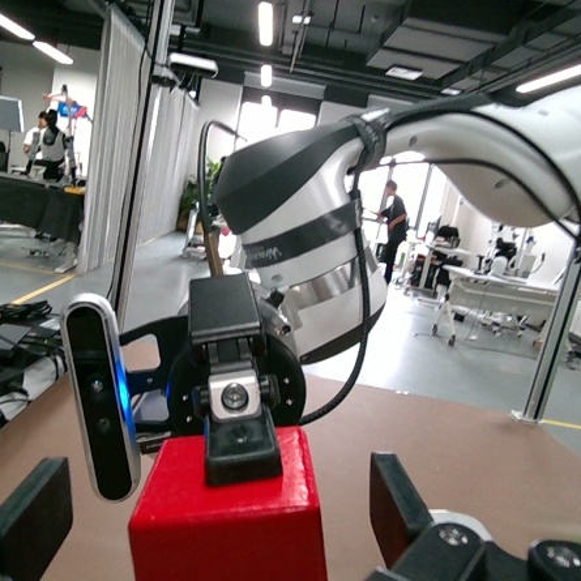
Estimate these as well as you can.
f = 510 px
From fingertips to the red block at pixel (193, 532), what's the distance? It measures 1.0 in.
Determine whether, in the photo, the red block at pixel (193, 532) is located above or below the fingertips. In the photo, the red block at pixel (193, 532) is below the fingertips.
